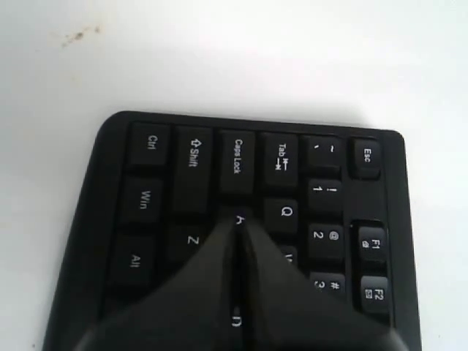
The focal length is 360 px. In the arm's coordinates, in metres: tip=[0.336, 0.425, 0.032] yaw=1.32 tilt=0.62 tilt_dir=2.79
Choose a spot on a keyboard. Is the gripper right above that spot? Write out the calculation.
Keyboard: pixel (325, 186)
Spot straight below the gripper: (228, 260)
Error right in the picture ≈ 0.039 m
Error up in the picture ≈ 0.031 m
Picture right, in the arm's axes = (cos(yaw), sin(yaw)) = (cos(1.32), sin(1.32)) = (0.248, 0.969)
Picture up, in the arm's axes = (-sin(yaw), cos(yaw)) = (-0.969, 0.248)
Move = error right · picture right + error up · picture up = 0.039 · (0.248, 0.969) + 0.031 · (-0.969, 0.248) = (-0.020, 0.045) m
New position = tip + move = (0.336, 0.425) + (-0.020, 0.045) = (0.316, 0.470) m
Distance to move = √((-0.020)² + 0.045²) = 0.049 m
Lined up (within 0.02 m)? 0.049 ≥ 0.02, so no
